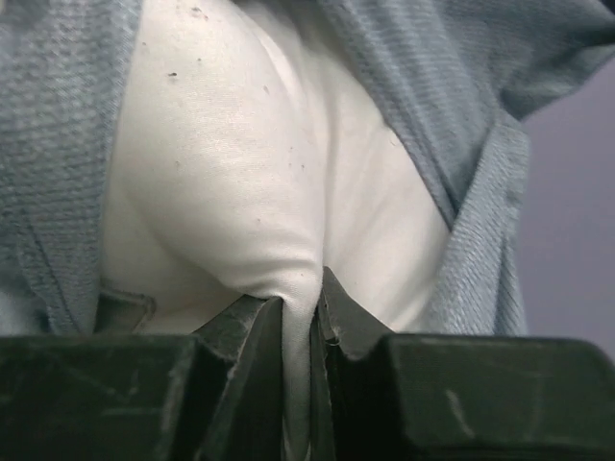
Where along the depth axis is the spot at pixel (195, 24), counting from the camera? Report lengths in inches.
4.3 inches
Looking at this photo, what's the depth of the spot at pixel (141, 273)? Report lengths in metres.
0.125 metres
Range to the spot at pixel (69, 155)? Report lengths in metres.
0.102 metres
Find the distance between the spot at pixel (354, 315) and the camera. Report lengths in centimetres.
9.2 centimetres
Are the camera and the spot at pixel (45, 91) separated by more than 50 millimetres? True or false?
True
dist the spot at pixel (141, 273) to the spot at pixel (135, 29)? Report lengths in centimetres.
7.4 centimetres
